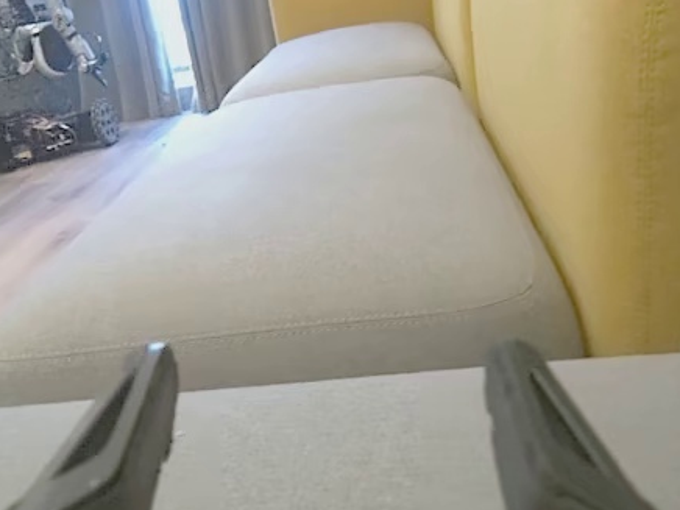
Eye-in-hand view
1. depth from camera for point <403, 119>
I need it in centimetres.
121.9 cm
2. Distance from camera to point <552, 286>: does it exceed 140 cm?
nope
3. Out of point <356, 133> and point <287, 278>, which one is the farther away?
point <356, 133>
